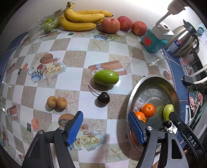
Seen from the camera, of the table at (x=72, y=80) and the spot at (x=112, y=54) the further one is the spot at (x=112, y=54).
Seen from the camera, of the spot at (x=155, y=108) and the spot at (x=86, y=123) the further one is the spot at (x=155, y=108).
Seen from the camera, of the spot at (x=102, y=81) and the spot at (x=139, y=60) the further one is the spot at (x=139, y=60).
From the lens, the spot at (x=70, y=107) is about 167 millimetres away.
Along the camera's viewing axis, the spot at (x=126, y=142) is 165 millimetres out.
